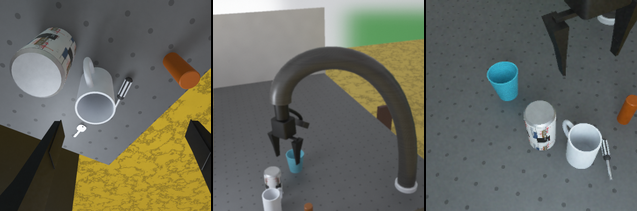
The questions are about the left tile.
Question: Nearer to the end effector: the screwdriver or the can near column 44, row 63? Use a full sentence.
Answer: Of the two candidates, the can near column 44, row 63 and the screwdriver, the one nearest the TCP is the can.

Question: Nearer to the end effector: the cylinder near column 181, row 70 or the mug? Use a full sentence.
Answer: Of the two candidates, the mug and the cylinder near column 181, row 70, the one nearest the TCP is the cylinder.

Question: To get my fingers lined up with the key, which way and how far do I move sideways? Use a full sentence.
Answer: To be in line with the key, the fingertips should slide 3.2 inches to the left.

Question: How far in the gripper's pointing direction does the key lie beyond the fingertips? Use a full sentence.
Answer: The key lies ahead of the gripper tips, along the gripper axis, by 8.3 inches.

